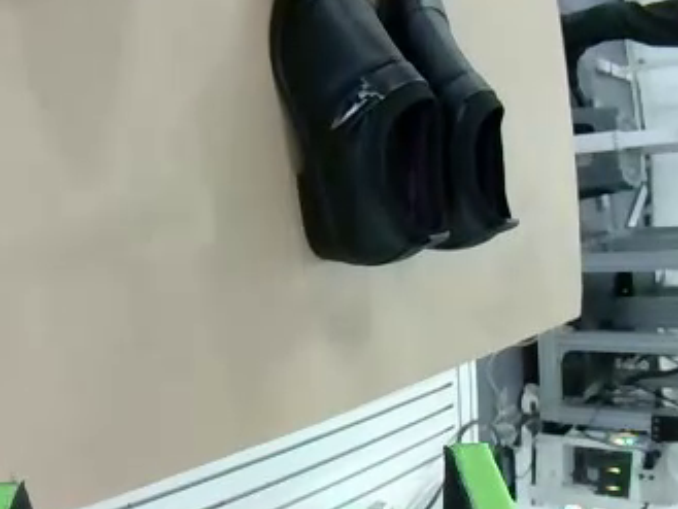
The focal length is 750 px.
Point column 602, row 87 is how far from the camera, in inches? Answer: Somewhere near 135.9 in.
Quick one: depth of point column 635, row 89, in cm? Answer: Somewhere near 365.5 cm.
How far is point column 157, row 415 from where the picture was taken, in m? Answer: 0.471 m.
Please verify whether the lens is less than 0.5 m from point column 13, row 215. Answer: Yes
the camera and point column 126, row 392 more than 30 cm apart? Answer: Yes
